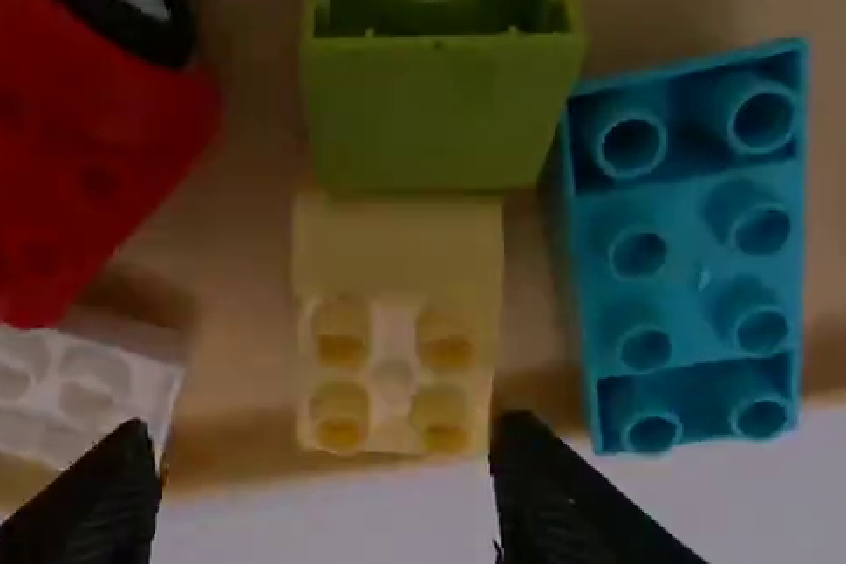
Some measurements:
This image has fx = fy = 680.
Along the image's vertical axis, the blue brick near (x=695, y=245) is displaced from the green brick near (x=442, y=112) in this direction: down.
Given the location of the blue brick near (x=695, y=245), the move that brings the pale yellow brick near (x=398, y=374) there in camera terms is 41 millimeters to the right, 22 millimeters up and 14 millimeters back.
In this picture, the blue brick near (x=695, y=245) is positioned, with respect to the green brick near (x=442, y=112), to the right.
